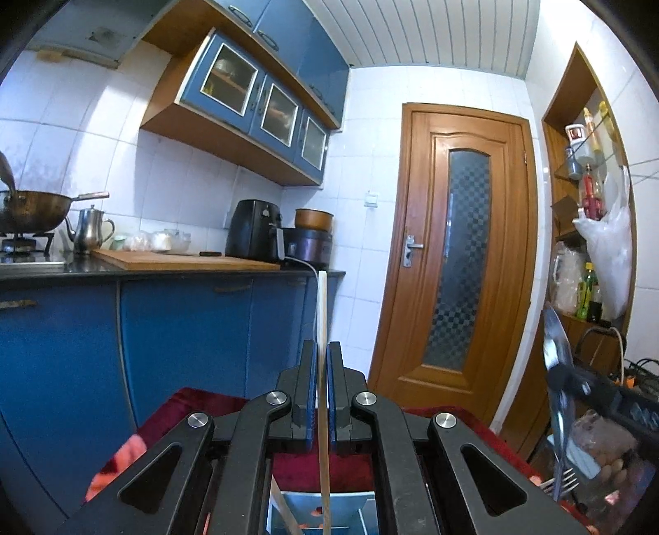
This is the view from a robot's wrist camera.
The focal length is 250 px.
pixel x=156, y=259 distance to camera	53cm.
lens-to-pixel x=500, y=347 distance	115cm.
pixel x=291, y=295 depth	107cm.
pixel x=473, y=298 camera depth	123cm.
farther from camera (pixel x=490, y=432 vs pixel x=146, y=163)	Pixel x=146, y=163.
